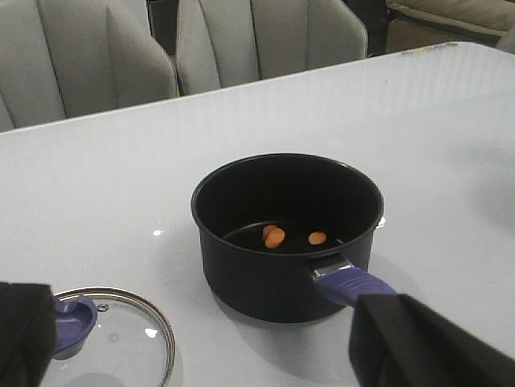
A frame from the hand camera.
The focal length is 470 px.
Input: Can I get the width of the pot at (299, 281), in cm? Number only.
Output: 14.8
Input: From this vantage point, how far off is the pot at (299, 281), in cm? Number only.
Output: 37.5
